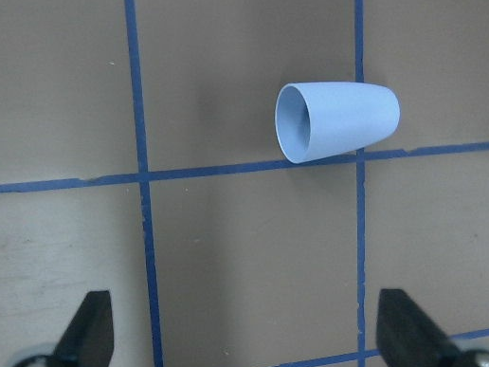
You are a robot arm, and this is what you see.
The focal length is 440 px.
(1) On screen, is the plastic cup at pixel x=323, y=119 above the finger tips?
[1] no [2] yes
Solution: 2
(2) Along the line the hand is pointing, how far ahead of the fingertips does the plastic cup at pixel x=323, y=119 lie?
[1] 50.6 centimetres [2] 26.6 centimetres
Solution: 2
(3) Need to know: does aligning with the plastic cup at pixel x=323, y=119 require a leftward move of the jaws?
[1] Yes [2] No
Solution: 2
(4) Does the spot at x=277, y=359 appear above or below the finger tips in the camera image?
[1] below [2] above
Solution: 1
